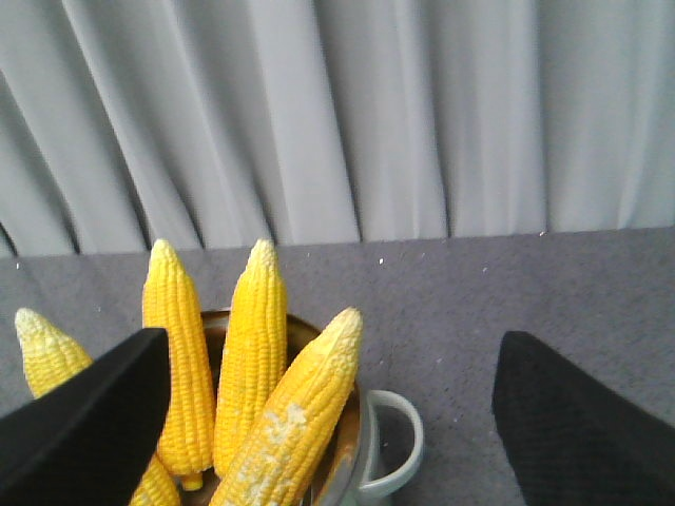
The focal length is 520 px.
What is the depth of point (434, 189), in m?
0.702
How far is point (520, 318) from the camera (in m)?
0.594
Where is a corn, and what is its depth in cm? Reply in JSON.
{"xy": [280, 453], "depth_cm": 32.9}
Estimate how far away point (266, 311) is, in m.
0.407
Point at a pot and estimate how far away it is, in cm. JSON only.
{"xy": [345, 480], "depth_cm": 31.1}
